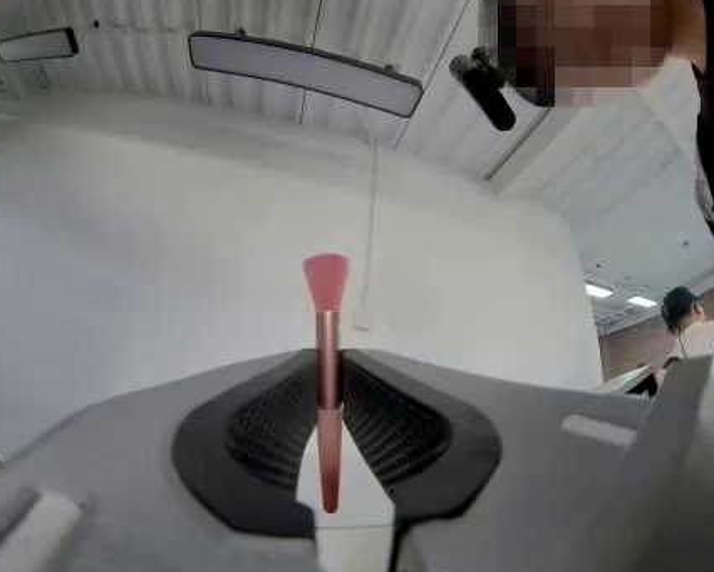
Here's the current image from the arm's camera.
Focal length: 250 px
How long would a straight line from the brush at (325, 354) to the spot at pixel (379, 291) be in feet? Round it. Approximately 4 feet.
How far does the spot at pixel (379, 2) lie from the point of view of this shot in feet? Round it. Approximately 3 feet.
The spot at pixel (480, 351) is how far from the camera in feet? Round it. Approximately 5 feet.
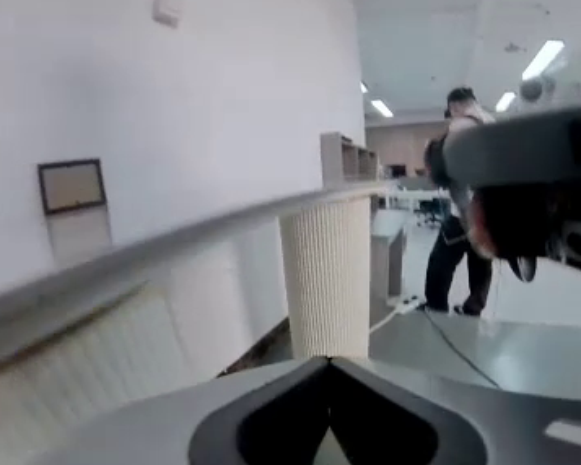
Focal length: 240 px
How long would a straight line from the spot at pixel (134, 169) to the ribbed white table pedestal at (327, 273) be in feet? Round it. Approximately 2 feet.
How far does the spot at pixel (471, 324) lie from the point of view of this shot in feet? Round it. Approximately 3 feet.
The ribbed white table pedestal at (327, 273) is how far from the camera in feet? Round it. Approximately 2 feet.
